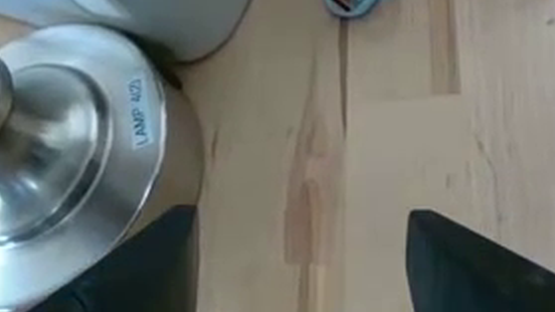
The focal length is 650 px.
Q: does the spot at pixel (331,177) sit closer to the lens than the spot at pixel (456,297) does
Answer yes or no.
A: No
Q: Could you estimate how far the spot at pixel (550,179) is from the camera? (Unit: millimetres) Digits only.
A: 224
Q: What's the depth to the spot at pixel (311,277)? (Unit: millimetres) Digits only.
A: 236
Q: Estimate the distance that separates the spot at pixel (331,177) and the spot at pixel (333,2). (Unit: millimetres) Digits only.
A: 76
